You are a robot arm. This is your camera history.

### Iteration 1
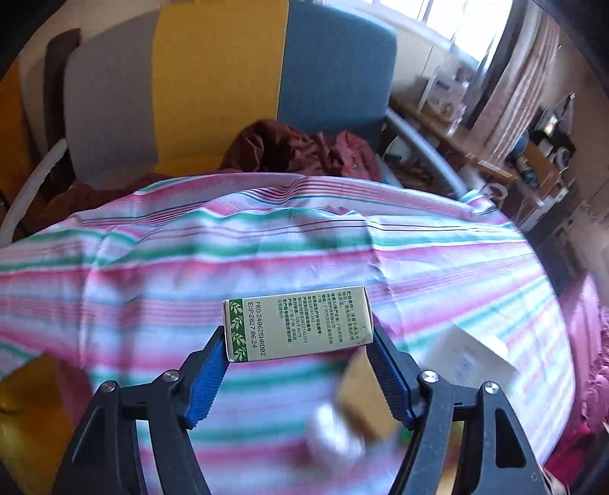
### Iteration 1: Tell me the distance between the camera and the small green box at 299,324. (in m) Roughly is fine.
0.10 m


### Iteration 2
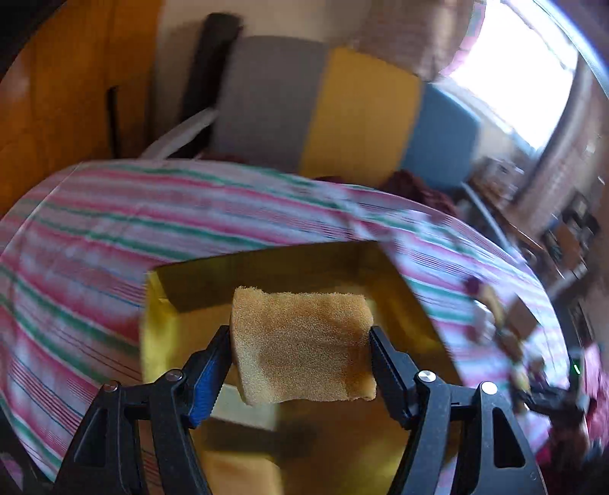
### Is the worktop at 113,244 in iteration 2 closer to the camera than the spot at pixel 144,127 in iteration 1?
yes


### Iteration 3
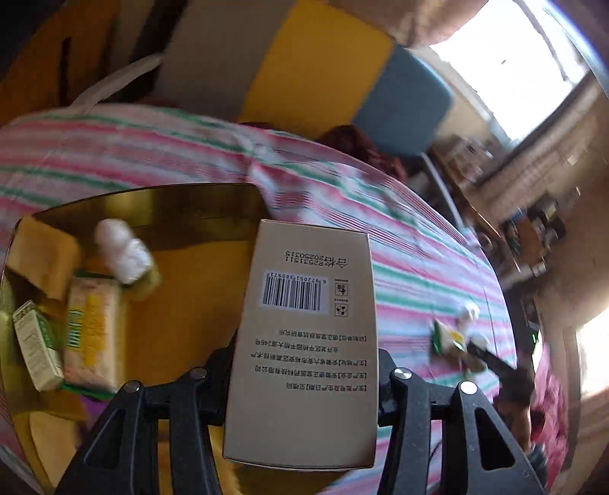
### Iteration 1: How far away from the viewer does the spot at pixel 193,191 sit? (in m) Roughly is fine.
0.30 m

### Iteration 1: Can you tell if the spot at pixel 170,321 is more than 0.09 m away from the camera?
yes

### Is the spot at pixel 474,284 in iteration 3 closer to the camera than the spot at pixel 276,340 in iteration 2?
no

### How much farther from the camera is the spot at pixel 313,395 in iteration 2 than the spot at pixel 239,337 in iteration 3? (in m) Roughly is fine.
0.02 m

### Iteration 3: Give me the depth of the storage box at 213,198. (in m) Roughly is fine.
0.23 m

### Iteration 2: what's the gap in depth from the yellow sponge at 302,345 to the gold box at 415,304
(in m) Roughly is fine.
0.14 m

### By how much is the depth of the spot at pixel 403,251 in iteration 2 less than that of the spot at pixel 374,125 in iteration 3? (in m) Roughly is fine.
0.39 m

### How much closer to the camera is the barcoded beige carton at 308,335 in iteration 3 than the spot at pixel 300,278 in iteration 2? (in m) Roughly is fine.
0.21 m

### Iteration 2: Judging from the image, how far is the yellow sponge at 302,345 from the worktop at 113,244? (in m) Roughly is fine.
0.31 m

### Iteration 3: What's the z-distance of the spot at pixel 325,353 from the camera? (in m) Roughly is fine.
0.08 m

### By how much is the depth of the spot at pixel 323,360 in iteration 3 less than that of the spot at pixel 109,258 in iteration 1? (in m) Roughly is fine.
0.13 m

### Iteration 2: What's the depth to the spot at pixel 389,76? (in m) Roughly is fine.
0.62 m

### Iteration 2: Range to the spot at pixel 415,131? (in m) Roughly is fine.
0.74 m

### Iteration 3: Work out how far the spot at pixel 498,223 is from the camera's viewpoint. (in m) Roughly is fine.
1.25 m

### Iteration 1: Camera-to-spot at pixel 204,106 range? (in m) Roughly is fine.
0.51 m

